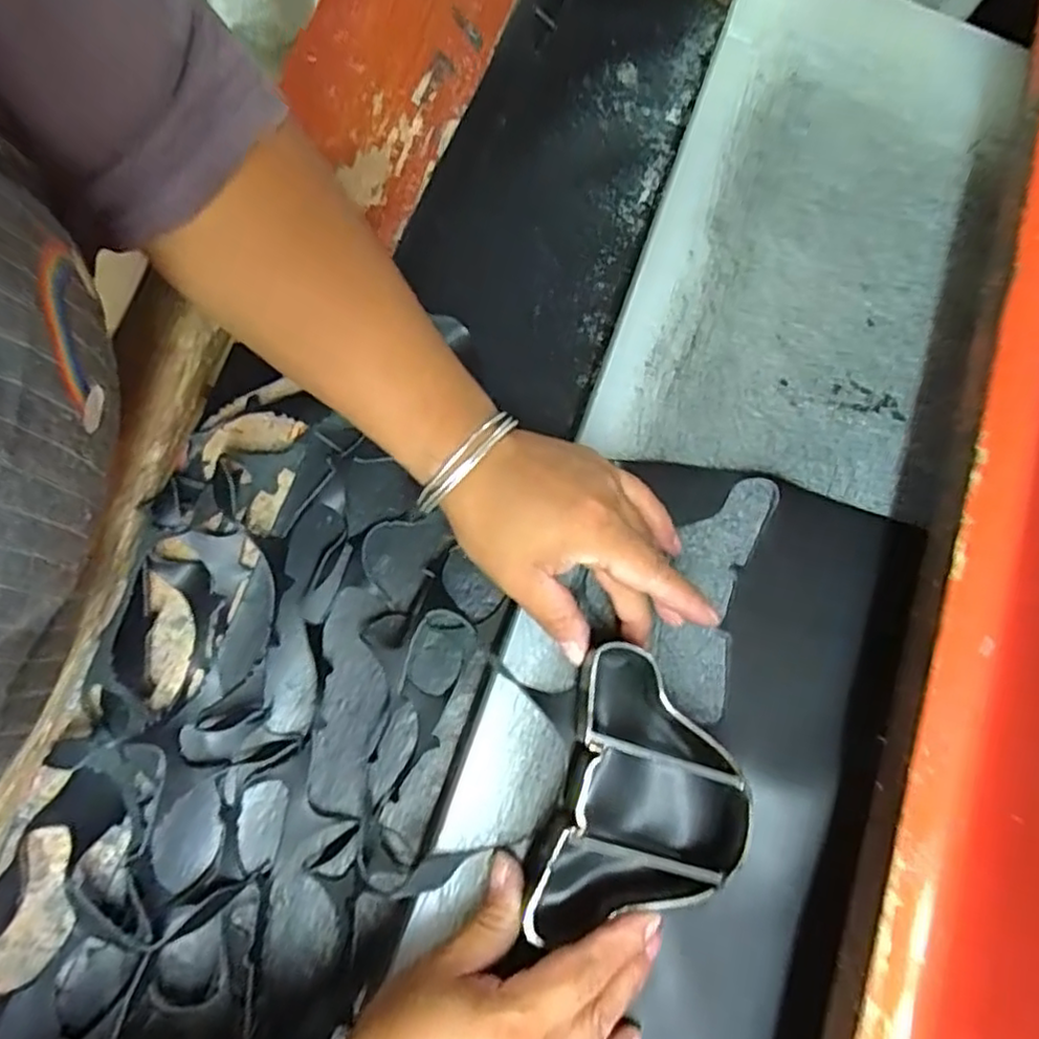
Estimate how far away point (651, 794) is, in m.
0.330
